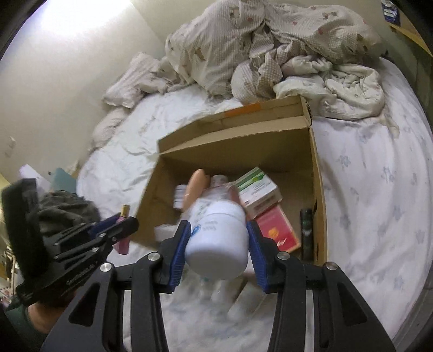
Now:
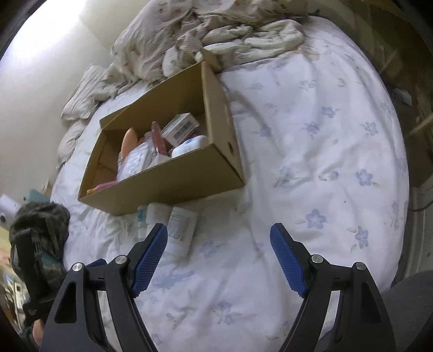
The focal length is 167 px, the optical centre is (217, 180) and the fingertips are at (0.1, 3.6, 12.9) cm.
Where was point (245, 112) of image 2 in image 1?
[329, 190]
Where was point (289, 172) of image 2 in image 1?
[352, 271]
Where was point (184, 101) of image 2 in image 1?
[270, 157]
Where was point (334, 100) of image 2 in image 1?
[403, 200]
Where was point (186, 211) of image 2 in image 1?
[261, 291]
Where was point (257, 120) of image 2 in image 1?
[339, 205]
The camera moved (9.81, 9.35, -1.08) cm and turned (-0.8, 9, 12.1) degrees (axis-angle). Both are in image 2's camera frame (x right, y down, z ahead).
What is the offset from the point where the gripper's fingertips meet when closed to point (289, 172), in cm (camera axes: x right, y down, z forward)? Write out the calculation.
In image 1: (352, 271)
Lens distortion: too large to triangulate
Depth by eye ≈ 19.2 cm
Right of the camera ≈ 8.9 cm
Down from the camera ≈ -0.9 cm
From the fingertips = (right, down, depth) − fingertips = (8.9, -0.9, 19.2) − (0.1, 3.6, 12.9) = (8.8, -4.5, 6.3) cm
Between the fingers? no
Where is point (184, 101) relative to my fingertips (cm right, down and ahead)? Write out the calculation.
In image 1: (270, 157)
Lens distortion: too large to triangulate
Depth by eye ≈ 28.4 cm
Right of the camera ≈ -6.2 cm
Down from the camera ≈ -14.8 cm
From the fingertips = (right, down, depth) − fingertips = (-6.2, -14.8, 28.4) − (0.1, 3.6, 12.9) = (-6.3, -18.4, 15.5) cm
Between the fingers? no
